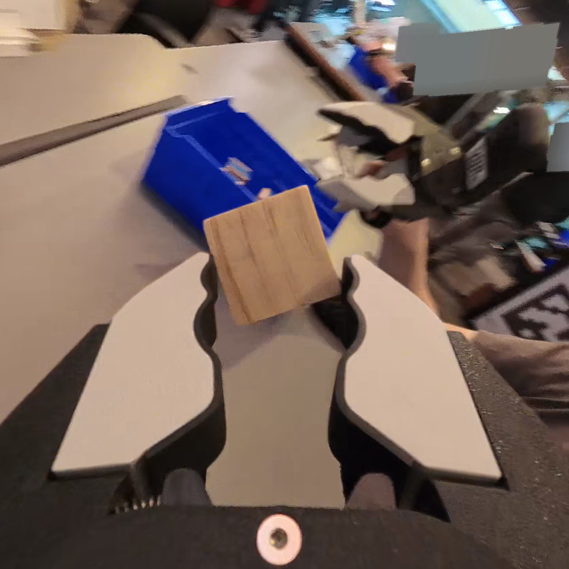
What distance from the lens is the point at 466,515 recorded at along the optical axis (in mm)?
57

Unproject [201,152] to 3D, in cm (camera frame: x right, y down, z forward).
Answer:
(-10.0, -16.1, 44.6)

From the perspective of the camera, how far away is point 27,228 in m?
0.357

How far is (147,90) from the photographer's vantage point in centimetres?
65.3

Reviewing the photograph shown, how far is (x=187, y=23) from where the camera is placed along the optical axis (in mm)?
1411

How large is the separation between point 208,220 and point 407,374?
0.080m

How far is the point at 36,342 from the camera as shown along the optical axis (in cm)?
30.4

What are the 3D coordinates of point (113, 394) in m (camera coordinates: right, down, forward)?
(-0.034, 0.022, 0.074)

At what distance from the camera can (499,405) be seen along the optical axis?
0.243ft

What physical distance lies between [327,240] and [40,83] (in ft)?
1.585

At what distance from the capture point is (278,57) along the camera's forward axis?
1.585 metres

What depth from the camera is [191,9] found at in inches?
54.41

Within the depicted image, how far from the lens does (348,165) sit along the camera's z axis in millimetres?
1141

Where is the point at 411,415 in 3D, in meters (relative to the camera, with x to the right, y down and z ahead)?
(0.025, 0.025, 0.072)
